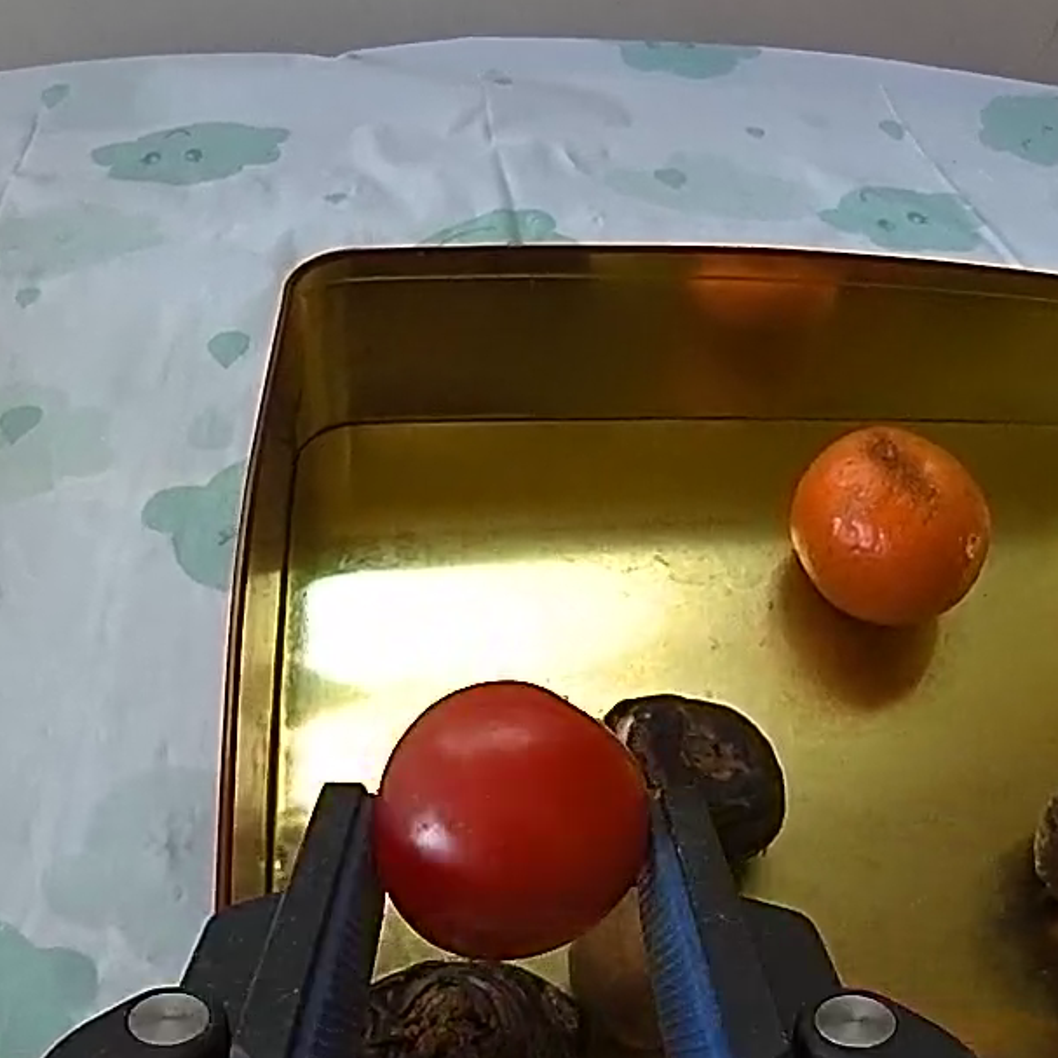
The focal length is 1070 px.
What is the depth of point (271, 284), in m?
0.291
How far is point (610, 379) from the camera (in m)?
0.245
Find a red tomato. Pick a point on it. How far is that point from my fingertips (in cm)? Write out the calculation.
Where the fingertips would meet: at (509, 815), depth ≈ 13.1 cm
Red tomato: at (504, 800), depth ≈ 10.7 cm
Ahead = object depth - fingertip depth = 10.7 - 13.1 = -2.4 cm
Right of the fingertips ≈ 0.0 cm
Down from the fingertips ≈ -0.8 cm
Total distance = √(ahead² + right² + down²) = √((-2.4)² + 0.0² + (-0.8)²) = 2.5 cm
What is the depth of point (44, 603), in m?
0.210
